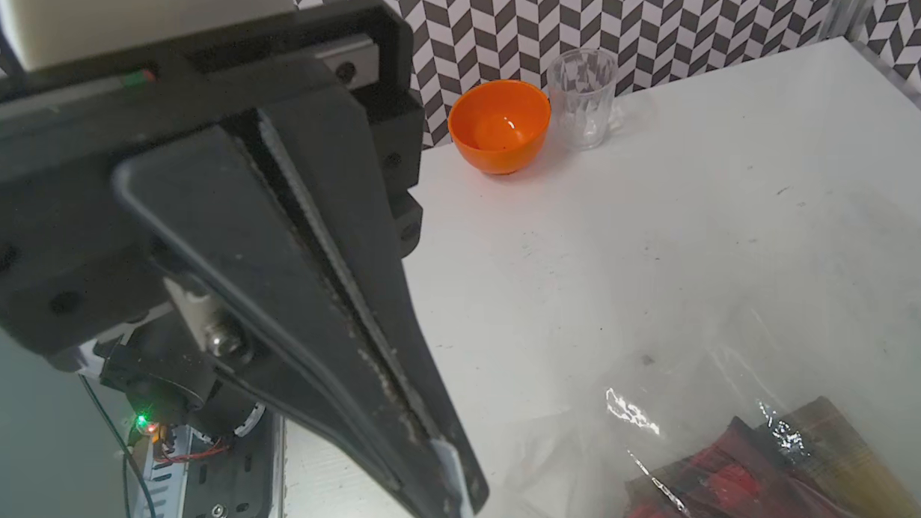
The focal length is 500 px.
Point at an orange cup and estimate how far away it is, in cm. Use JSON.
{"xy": [501, 111], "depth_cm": 60.6}
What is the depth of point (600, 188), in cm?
55.5
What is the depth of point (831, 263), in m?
0.466
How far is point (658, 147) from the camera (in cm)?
57.7
